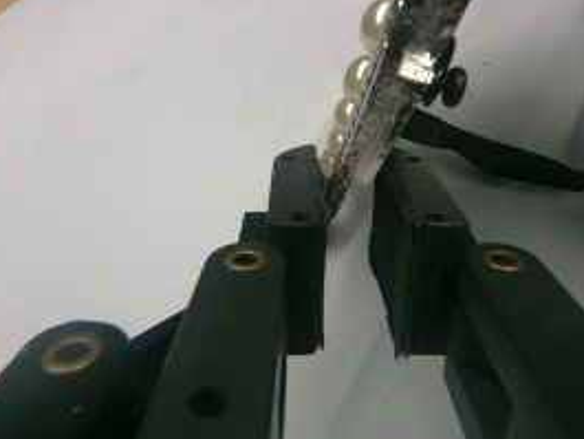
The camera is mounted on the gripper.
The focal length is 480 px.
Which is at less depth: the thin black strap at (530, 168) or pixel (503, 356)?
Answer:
pixel (503, 356)
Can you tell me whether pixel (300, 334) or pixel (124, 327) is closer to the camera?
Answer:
pixel (300, 334)
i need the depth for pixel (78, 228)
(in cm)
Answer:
18.2
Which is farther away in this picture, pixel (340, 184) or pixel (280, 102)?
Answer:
pixel (280, 102)
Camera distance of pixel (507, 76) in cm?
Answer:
17.8
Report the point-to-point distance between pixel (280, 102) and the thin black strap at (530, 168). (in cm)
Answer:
9.9
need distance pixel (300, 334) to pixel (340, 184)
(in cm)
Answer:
3.1
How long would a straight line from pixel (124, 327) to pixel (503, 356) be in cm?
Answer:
12.1
